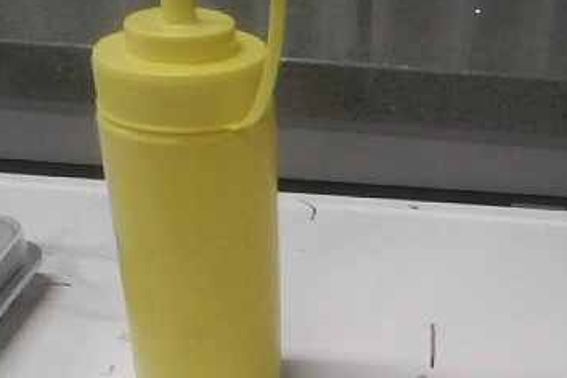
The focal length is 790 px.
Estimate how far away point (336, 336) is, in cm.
40.9
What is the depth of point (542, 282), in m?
0.46
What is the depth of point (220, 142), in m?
0.27
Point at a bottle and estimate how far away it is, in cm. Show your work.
Location: (182, 81)
Edge pixels: (103, 160), (275, 169)
Span in pixels = √((275 − 103)² + (169 − 160)²) = 172 px
True span ≈ 6.0 cm
Distance from the camera = focal length × true span ÷ span in pixels = 790 × 6.0 ÷ 172 = 27.6 cm
